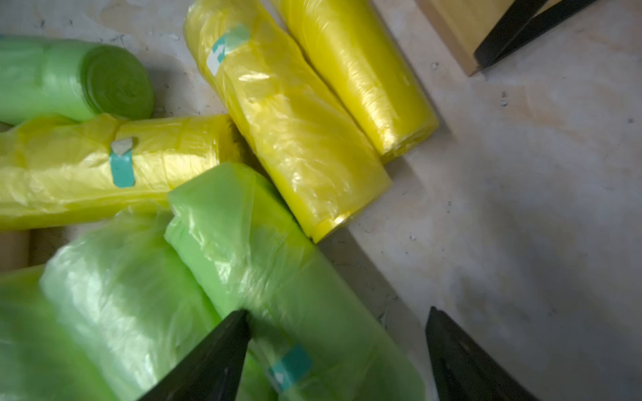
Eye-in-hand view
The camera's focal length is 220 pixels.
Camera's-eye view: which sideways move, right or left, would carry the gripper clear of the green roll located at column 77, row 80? right
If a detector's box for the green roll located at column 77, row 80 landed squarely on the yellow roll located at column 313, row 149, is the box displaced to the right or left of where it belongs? right
